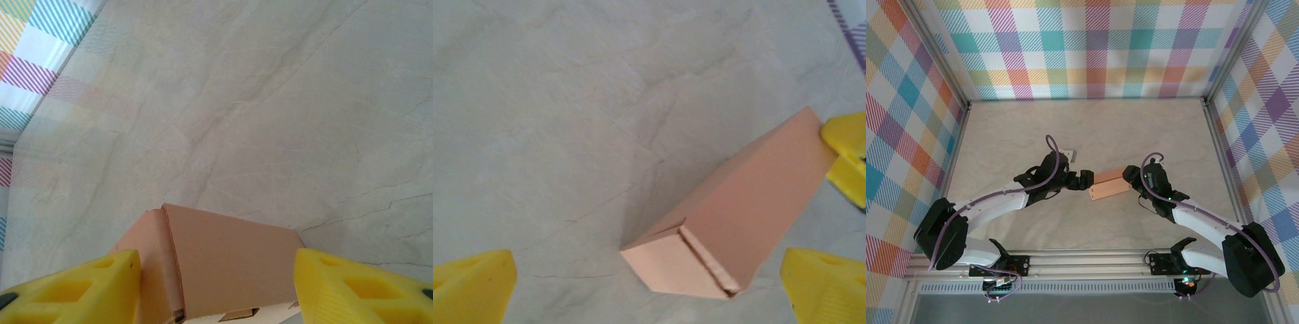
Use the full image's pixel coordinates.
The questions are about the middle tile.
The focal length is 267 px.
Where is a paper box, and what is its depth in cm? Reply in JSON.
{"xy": [743, 210], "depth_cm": 13.0}
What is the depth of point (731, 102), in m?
0.31
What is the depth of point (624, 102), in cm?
24.9
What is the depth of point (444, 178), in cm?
17.4
